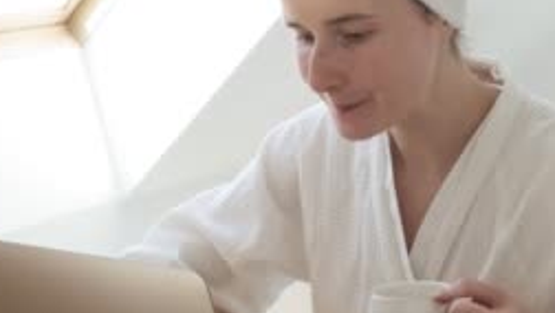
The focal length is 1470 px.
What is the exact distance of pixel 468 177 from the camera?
5.10ft

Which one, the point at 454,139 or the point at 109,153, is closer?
the point at 454,139

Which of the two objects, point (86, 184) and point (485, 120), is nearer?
point (485, 120)

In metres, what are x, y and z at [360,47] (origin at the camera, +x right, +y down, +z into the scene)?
(0.08, -0.11, 1.50)

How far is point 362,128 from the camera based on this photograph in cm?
152

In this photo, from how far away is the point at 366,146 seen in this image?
5.54 ft

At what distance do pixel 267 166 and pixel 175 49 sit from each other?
1517 millimetres

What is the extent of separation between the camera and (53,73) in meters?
3.23

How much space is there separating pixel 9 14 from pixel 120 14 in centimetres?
25

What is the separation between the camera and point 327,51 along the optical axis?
1.50 m

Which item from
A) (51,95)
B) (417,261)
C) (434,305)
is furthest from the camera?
(51,95)

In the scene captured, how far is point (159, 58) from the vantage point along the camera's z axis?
328 centimetres

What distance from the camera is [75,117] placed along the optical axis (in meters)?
3.31

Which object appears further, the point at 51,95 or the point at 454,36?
the point at 51,95

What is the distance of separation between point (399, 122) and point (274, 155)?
0.79ft

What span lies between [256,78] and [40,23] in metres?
0.50

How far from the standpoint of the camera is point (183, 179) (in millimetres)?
3608

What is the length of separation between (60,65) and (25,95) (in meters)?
0.14

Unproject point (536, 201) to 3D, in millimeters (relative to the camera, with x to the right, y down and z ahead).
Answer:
(266, 47, 1515)

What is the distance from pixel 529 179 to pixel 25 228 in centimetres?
185

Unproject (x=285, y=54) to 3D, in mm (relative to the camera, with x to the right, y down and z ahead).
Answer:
(17, -232, 3347)

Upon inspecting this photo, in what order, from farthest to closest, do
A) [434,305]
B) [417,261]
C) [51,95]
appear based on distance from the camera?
1. [51,95]
2. [417,261]
3. [434,305]

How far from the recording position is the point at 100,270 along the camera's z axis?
1110 mm
